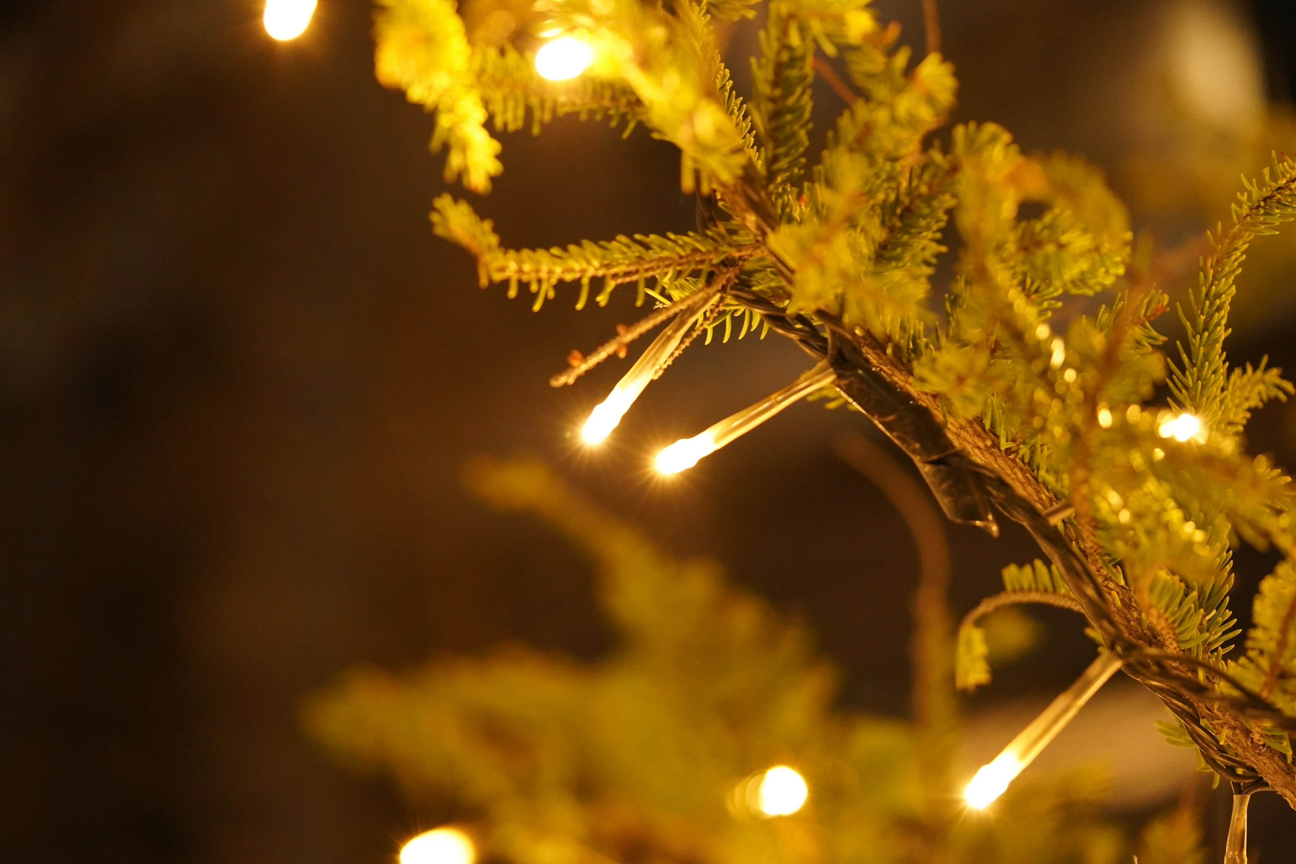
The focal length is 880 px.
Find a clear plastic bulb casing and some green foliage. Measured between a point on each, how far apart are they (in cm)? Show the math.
Clear plastic bulb casing: at (741, 421), depth ≈ 11.2 cm
Green foliage: at (582, 257), depth ≈ 10.5 cm
Difference across the image ≈ 2.8 cm
Depth difference = 11.2 - 10.5 = 0.7 cm
Total distance = √(difference across the image² + depth difference²) = √(2.8² + 0.7²) = 2.9 cm
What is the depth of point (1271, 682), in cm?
9.5
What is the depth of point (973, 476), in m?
0.106
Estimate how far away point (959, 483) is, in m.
0.107
